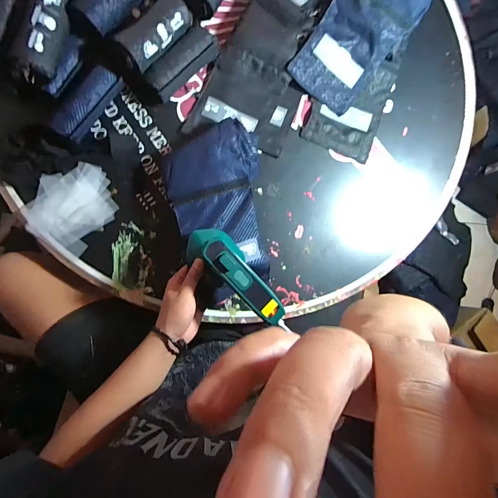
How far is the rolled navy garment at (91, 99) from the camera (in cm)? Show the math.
Endpoints: (111, 71), (61, 134)
Actual span ≈ 14.1 cm
Span in pixels = √((111 − 61)² + (134 − 71)²) = 80 px
Focal length ≈ 320 px
Distance = focal length × actual span / span in pixels = 320 × 14.1 / 80 = 56.4 cm
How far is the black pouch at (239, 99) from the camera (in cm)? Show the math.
Endpoints: (203, 85), (293, 119)
Actual span ≈ 18.2 cm
Span in pixels = √((293 − 203)² + (119 − 85)²) = 96 px
Distance = focal length × actual span / span in pixels = 320 × 18.2 / 96 = 60.7 cm
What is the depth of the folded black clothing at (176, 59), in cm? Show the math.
Endpoints: (153, 90), (212, 35)
Actual span ≈ 14.8 cm
Span in pixels = √((212 − 153)² + (90 − 35)²) = 81 px
Distance = focal length × actual span / span in pixels = 320 × 14.8 / 81 = 58.5 cm
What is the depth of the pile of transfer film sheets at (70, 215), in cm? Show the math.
Endpoints: (94, 165), (51, 241)
Actual span ≈ 15.6 cm
Span in pixels = √((94 − 51)² + (241 − 165)²) = 87 px
Distance = focal length × actual span / span in pixels = 320 × 15.6 / 87 = 57.4 cm
